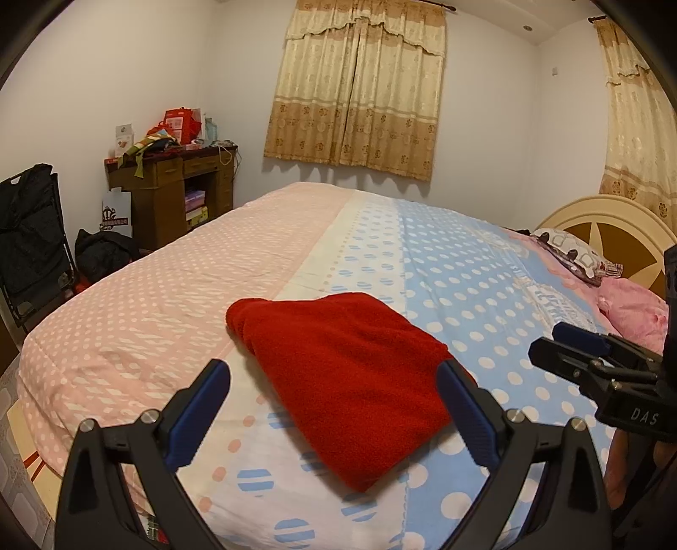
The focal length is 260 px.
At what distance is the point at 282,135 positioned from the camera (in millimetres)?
2001

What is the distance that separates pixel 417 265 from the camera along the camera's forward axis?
62.8cm

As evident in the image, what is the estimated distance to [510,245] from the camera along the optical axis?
0.978 m

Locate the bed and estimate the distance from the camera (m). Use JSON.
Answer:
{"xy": [178, 296], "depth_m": 0.374}

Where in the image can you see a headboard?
(609,224)

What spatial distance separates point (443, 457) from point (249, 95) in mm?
2780

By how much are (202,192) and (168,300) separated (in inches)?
76.29

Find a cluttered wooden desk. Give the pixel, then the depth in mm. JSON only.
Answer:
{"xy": [178, 185], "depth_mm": 1478}

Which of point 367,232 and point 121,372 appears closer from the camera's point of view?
point 121,372

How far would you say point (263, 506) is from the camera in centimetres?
14.7

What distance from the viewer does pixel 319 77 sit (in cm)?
168.7

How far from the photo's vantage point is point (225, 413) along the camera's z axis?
0.219 meters

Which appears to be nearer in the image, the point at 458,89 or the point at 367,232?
the point at 367,232

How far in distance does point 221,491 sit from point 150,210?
1.748 meters

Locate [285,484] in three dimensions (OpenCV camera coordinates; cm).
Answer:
(-3.8, 16.4, 16.8)

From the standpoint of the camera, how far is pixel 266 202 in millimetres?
956

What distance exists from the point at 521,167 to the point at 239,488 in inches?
108.78

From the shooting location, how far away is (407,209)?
120.0cm

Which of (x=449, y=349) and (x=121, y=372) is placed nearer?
(x=121, y=372)

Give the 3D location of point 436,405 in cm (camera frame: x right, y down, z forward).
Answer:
(9.1, 10.1, 19.4)

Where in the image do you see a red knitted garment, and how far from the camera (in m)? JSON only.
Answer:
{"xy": [351, 377], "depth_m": 0.206}
